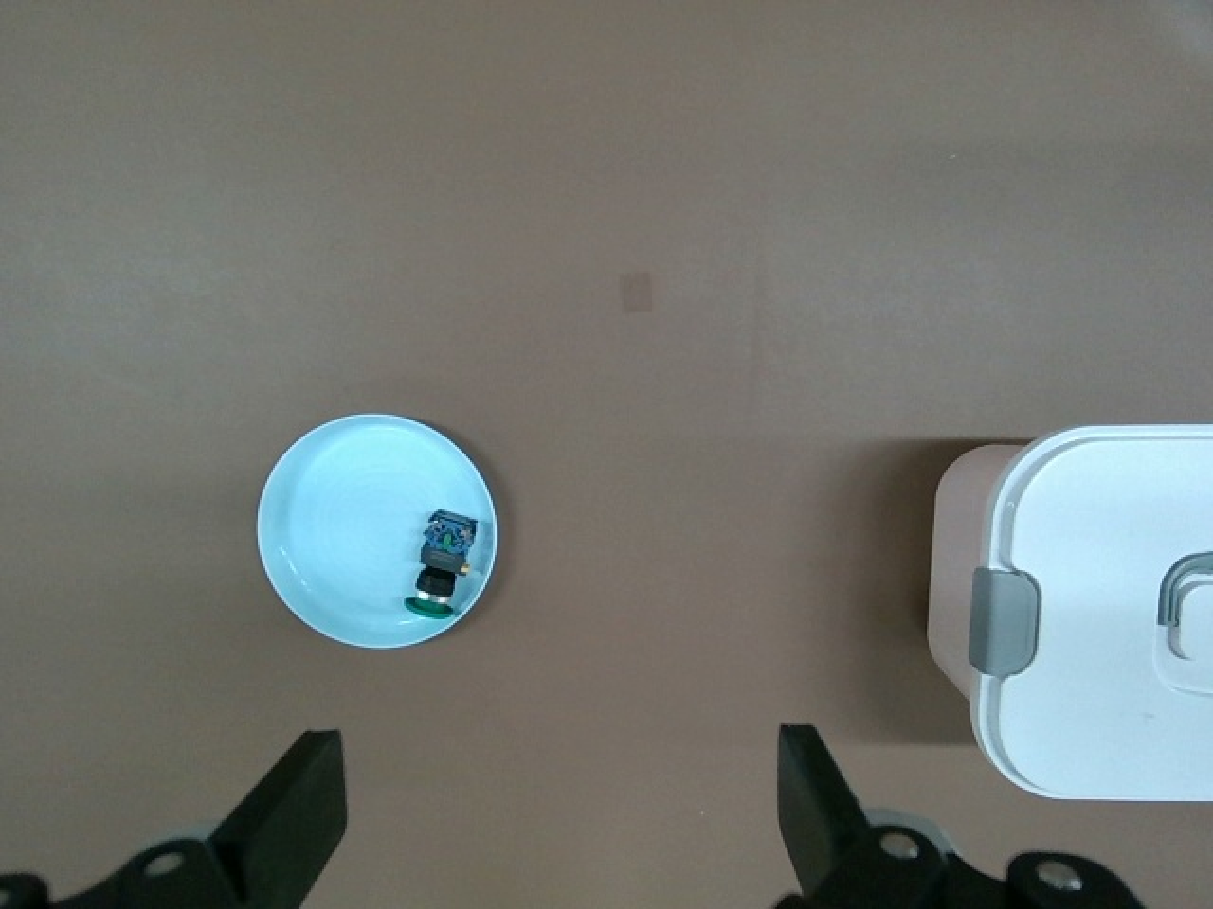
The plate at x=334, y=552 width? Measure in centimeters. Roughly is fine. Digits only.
18
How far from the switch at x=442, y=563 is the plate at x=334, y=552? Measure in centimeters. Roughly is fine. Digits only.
9
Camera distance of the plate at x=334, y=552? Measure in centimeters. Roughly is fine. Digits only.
58
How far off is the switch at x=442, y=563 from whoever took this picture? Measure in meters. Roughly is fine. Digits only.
0.55
